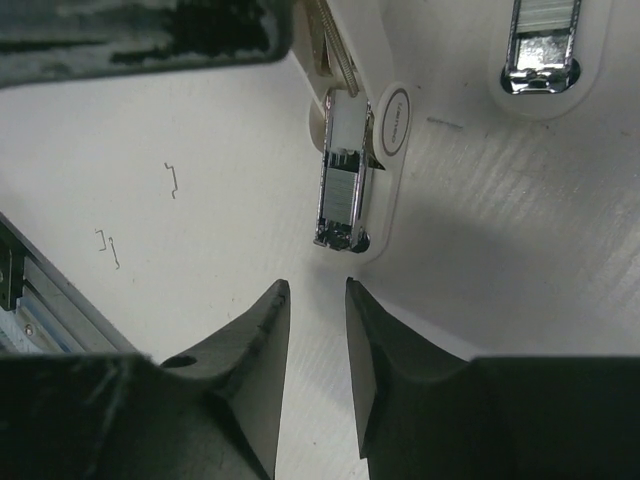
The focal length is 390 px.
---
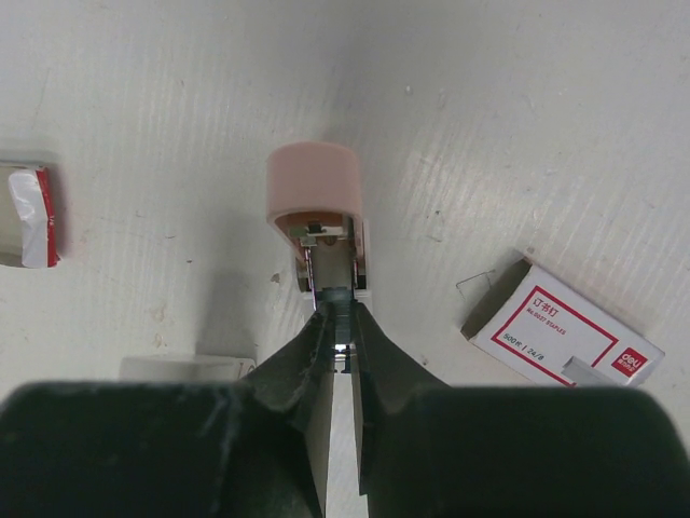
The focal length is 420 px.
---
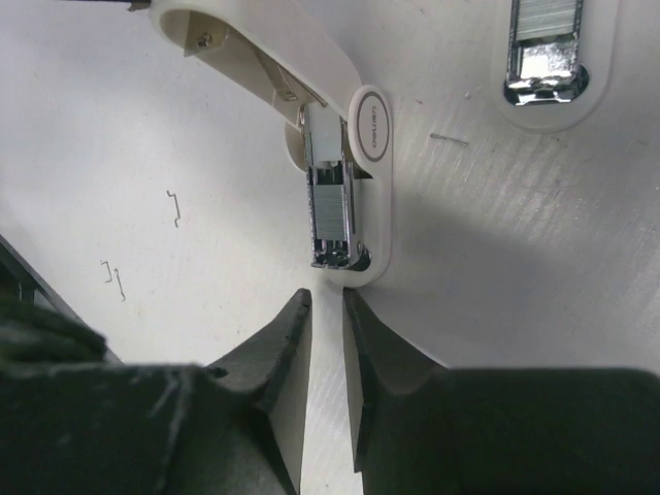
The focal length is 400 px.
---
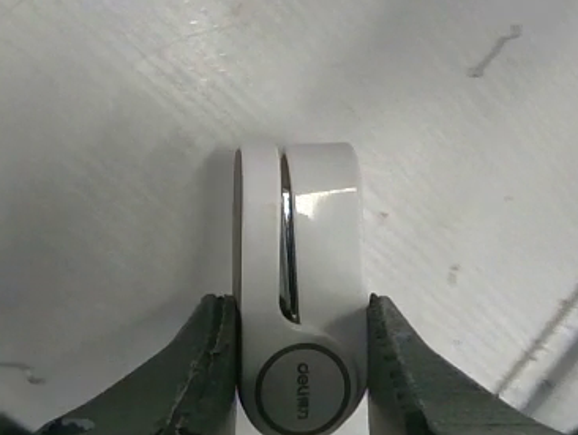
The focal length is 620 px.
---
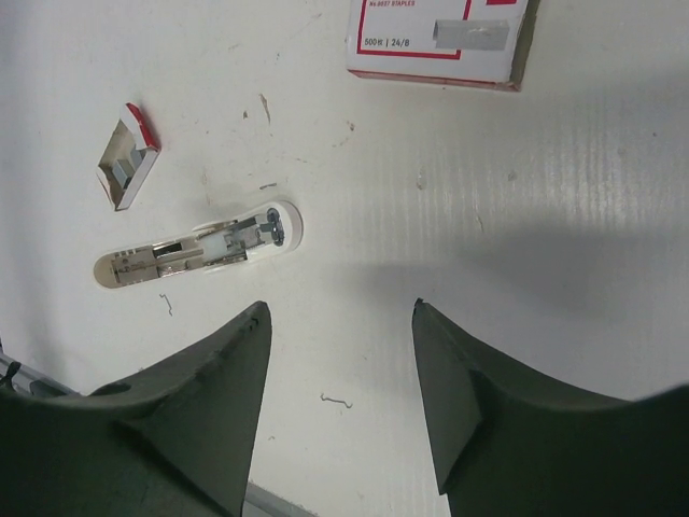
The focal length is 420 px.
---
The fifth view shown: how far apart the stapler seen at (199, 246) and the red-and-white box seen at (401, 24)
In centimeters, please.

15.1 centimetres.

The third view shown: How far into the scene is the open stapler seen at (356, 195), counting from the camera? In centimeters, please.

13.0 centimetres.

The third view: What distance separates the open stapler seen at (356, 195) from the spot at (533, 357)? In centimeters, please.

7.3 centimetres.

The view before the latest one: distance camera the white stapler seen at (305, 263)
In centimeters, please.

13.4 centimetres.

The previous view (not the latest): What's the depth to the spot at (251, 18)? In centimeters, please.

16.2 centimetres.

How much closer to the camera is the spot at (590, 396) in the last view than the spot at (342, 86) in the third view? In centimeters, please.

4.1 centimetres.

